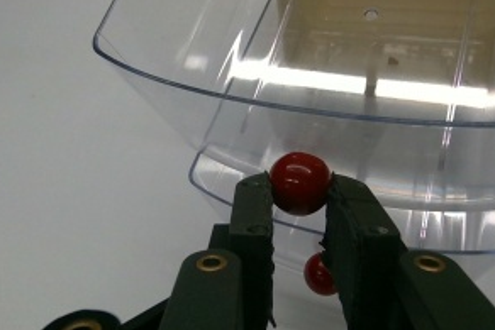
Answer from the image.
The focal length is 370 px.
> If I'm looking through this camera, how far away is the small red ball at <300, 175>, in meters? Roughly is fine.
0.11m from the camera.
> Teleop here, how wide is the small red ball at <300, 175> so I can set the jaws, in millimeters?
That'd be about 17mm.
